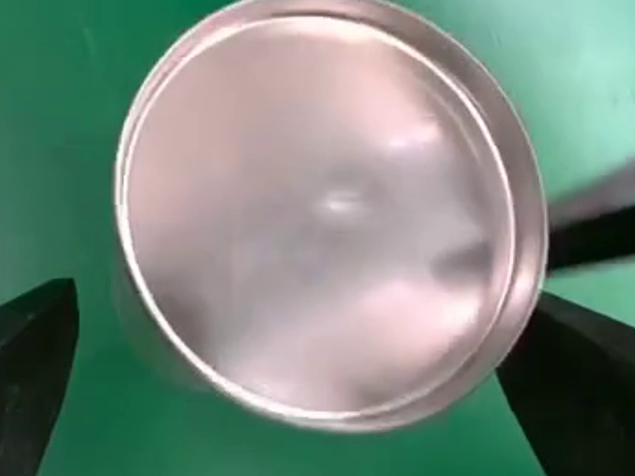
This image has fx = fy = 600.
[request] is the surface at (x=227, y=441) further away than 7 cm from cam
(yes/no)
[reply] yes
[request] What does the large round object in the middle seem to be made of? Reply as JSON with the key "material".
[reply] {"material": "metal"}
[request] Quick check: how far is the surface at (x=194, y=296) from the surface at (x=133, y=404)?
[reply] 9.6 cm
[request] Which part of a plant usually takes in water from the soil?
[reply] The roots
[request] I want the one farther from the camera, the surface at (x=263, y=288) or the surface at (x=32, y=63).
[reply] the surface at (x=32, y=63)
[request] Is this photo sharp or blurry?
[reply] Rather blurry
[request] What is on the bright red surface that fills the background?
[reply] The background surface is actually green, and a round, shiny object is in front of it.
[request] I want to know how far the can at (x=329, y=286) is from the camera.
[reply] 9.1 cm
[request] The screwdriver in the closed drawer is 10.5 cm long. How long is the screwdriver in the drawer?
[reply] The screwdriver is 10.5 cm long.
